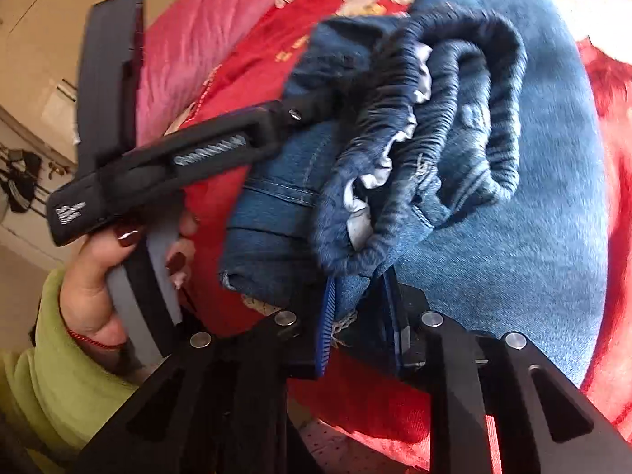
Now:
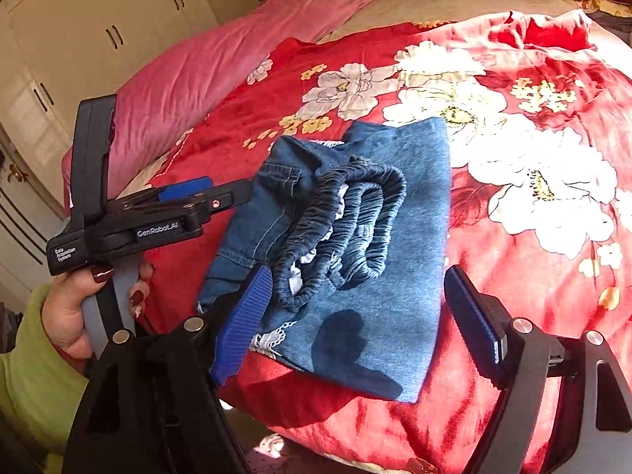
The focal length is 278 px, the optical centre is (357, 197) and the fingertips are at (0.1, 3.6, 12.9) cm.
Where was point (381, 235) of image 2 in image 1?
[505, 120]
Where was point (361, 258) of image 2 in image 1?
[480, 164]
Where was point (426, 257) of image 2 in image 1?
[582, 160]
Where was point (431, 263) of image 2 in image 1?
[591, 169]
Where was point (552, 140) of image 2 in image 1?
out of view
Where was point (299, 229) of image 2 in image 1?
[359, 130]
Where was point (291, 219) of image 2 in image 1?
[348, 120]
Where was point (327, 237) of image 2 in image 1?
[408, 133]
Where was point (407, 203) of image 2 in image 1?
[530, 77]
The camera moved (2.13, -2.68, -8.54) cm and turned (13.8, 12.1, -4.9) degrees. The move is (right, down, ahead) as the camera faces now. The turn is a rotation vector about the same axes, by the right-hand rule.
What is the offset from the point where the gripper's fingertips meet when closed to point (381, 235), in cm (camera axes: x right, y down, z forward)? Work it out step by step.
Match in image 1: (505, 120)
Lens distortion: too large to triangulate
Estimated depth ≈ 18.6 cm
Right of the camera = (x − centre x) × depth / focal length = (381 − 357) × 18.6 / 278 = 1.6 cm
Down from the camera = (y − centre y) × depth / focal length = (235 − 197) × 18.6 / 278 = 2.5 cm
From the fingertips = (right, down, depth) − fingertips = (1.6, 2.5, 18.6) − (0.1, 3.6, 12.9) = (1.5, -1.1, 5.7) cm
If I closed now, would that point be between the fingertips? no
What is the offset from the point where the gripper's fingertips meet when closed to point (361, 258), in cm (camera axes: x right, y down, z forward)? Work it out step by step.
Match in image 1: (480, 164)
Lens distortion: too large to triangulate
Estimated depth ≈ 17.5 cm
Right of the camera = (x − centre x) × depth / focal length = (361 − 357) × 17.5 / 278 = 0.3 cm
Down from the camera = (y − centre y) × depth / focal length = (258 − 197) × 17.5 / 278 = 3.8 cm
From the fingertips = (right, down, depth) − fingertips = (0.3, 3.8, 17.5) − (0.1, 3.6, 12.9) = (0.2, 0.2, 4.6) cm
If I closed now, would that point be between the fingertips? no
